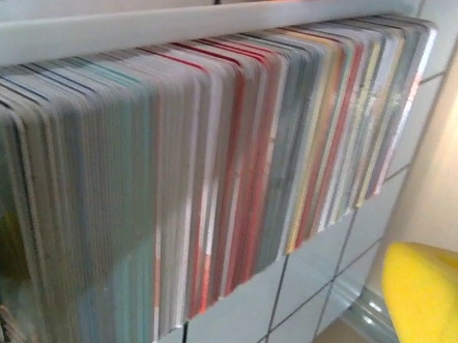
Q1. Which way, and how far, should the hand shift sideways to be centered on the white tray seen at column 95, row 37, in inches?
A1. Left 0.7 inches.

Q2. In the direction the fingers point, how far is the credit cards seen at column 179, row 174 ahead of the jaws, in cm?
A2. 1.1 centimeters.

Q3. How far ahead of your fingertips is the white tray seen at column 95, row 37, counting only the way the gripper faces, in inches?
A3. 0.7 inches.

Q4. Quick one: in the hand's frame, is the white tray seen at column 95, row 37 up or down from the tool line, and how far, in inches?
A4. Up 1.9 inches.

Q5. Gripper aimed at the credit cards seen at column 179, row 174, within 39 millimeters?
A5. Yes.

